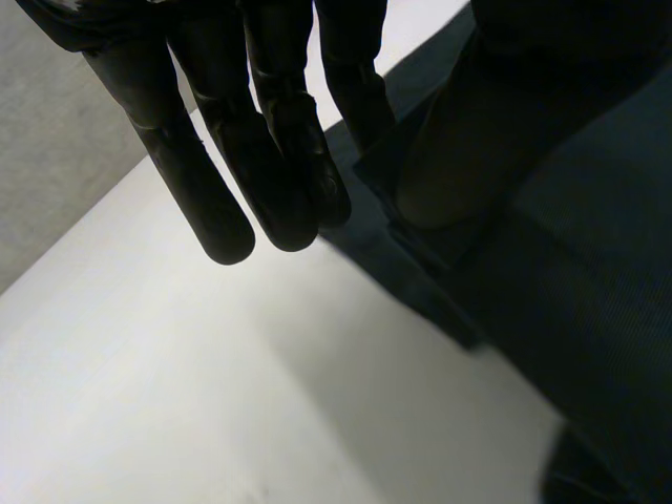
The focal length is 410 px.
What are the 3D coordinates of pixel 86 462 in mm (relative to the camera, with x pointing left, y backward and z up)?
(171, -279, -142)

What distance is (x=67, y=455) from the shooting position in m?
0.294

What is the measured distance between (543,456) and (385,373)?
0.078 m

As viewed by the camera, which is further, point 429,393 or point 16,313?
point 16,313

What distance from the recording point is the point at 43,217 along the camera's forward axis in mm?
592

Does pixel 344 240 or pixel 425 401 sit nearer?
pixel 425 401

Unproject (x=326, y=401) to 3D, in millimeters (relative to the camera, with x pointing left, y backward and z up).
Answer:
(6, -219, -78)

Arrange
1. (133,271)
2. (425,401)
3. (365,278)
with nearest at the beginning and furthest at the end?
(425,401)
(365,278)
(133,271)

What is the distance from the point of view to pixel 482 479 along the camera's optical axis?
16.3 cm

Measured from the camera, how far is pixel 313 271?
286 millimetres

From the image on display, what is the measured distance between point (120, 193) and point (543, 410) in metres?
0.604

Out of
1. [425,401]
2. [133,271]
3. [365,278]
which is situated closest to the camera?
[425,401]

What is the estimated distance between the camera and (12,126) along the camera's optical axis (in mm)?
535

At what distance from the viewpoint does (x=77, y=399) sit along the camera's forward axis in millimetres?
331

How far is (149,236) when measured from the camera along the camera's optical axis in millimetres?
452

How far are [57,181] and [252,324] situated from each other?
0.485 m

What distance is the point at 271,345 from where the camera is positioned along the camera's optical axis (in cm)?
26.2

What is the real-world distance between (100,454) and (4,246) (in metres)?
0.456

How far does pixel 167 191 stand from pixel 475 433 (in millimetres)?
451

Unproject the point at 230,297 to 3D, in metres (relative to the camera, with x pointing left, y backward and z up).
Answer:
(0.081, -0.313, -0.032)

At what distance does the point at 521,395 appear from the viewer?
0.175 m

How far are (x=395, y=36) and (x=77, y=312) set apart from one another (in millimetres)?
447

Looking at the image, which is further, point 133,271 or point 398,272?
point 133,271
